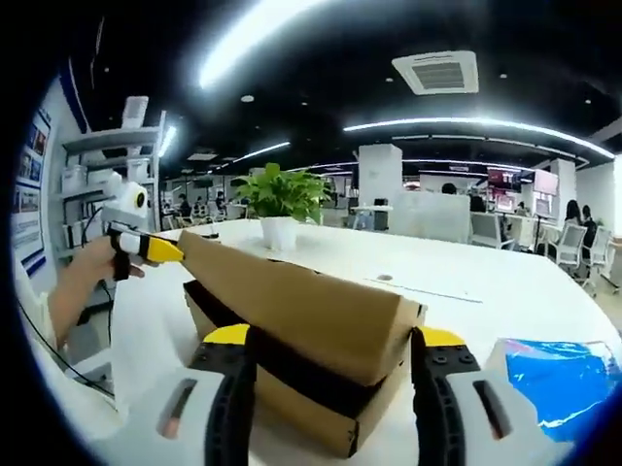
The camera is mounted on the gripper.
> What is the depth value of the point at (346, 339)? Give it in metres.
Maybe 0.076 m.
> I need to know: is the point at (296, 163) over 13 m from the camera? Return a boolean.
False
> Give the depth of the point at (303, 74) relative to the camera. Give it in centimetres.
It's 209.5 cm away.
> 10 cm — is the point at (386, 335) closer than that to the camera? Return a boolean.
True
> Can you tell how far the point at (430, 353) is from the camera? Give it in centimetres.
Roughly 7.1 cm from the viewpoint.
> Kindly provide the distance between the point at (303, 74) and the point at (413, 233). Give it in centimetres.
Approximately 253.3 cm.
